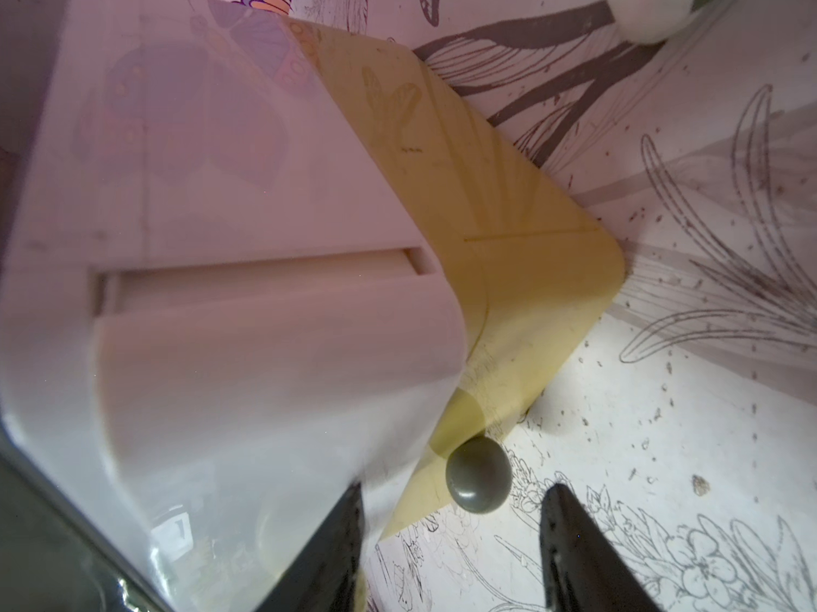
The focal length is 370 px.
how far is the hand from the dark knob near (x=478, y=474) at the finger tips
0.056 m.
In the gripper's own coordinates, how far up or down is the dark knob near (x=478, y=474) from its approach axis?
0.038 m down.
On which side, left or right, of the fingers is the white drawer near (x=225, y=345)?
Left.
